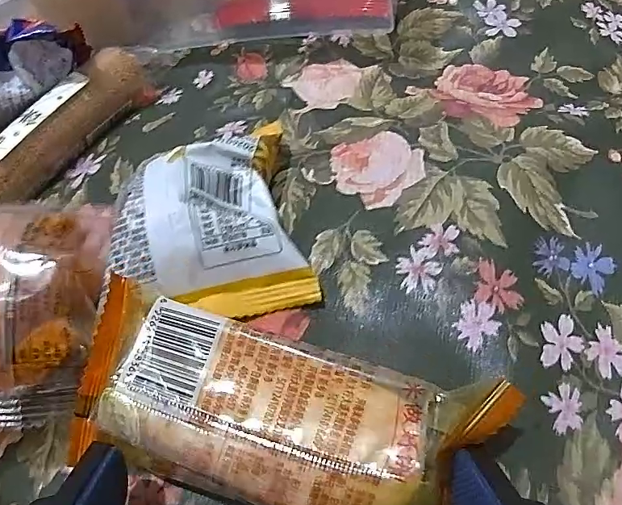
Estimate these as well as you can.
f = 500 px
Measured from the camera, the orange-ended cracker pack near (276, 421) is 0.10 metres away.
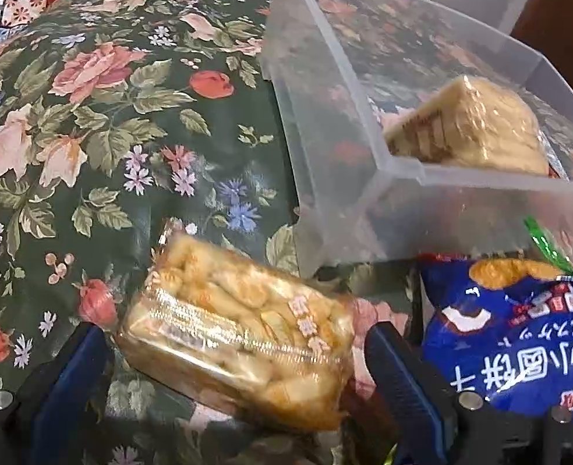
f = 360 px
Measured from the camera, the point at (276, 259) is 0.16 metres away.
